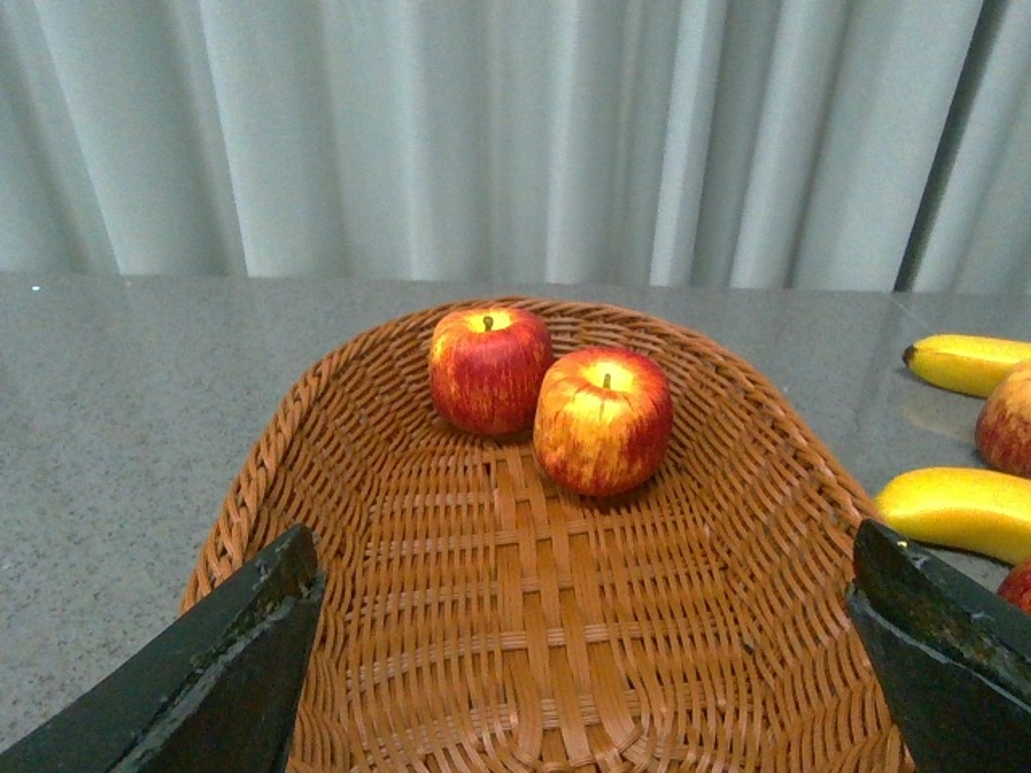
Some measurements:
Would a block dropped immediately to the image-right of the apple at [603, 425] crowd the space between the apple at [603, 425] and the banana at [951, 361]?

Yes.

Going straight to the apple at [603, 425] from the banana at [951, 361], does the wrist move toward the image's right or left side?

Left.

